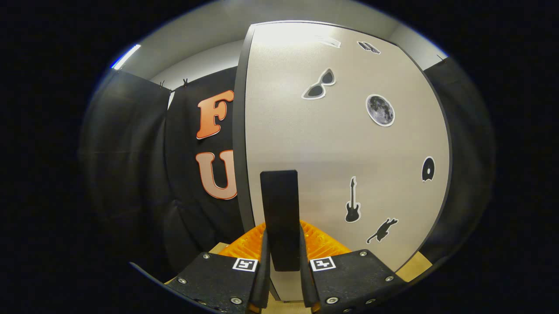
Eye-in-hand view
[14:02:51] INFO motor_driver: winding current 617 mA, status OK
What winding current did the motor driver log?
617 mA
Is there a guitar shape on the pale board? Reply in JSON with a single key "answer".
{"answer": "yes"}
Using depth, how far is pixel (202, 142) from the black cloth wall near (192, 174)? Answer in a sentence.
The vector from pixel (202, 142) to the black cloth wall near (192, 174) has a length of 0.234 m.
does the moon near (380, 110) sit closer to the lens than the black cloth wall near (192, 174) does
Yes
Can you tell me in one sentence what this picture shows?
A fisheye view from a gripper shows a pale board with stickers or magnets on it, including sunglasses, a moon and a guitar, beside black cloth with orange letters.
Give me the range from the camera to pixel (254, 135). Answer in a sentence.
The range from the camera to pixel (254, 135) is 0.150 m.
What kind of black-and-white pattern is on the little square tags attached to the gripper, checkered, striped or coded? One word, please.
Coded
